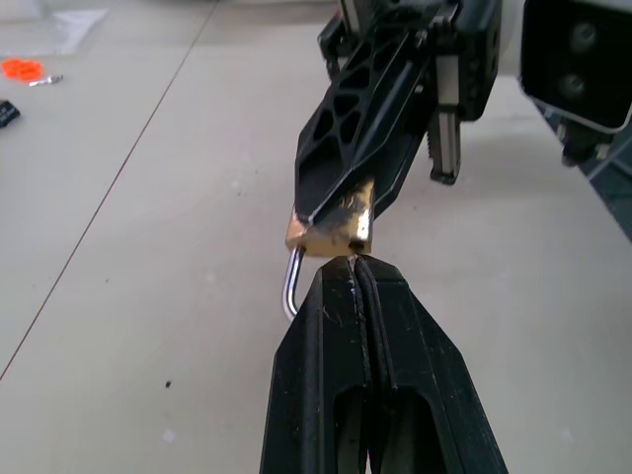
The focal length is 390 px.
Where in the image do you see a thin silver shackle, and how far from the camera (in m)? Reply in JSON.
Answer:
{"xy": [291, 287], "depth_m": 0.109}

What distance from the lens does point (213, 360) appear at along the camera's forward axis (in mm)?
210

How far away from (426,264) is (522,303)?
60 millimetres

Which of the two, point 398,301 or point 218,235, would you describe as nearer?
point 398,301

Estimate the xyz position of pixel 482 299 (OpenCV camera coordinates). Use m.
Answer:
(0.099, 0.036, 0.231)

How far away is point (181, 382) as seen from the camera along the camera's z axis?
20.2 centimetres

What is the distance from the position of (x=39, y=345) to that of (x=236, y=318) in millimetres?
111

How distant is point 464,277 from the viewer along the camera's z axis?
0.795 feet

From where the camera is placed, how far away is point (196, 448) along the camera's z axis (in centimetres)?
18.1

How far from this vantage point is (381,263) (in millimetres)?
88

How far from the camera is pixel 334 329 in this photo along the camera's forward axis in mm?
67

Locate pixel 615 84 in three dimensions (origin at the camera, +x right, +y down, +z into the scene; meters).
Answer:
(0.094, -0.049, 0.120)

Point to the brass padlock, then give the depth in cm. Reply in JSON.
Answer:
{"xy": [332, 228], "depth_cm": 10.3}

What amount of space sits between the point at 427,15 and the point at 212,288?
18.5 cm

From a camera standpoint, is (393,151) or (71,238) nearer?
(393,151)

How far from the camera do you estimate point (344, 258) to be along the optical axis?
10.1 centimetres

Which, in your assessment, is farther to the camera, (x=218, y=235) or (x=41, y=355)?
(x=218, y=235)

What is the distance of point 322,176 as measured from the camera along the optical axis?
0.353ft

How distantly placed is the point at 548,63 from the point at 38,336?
0.280 meters
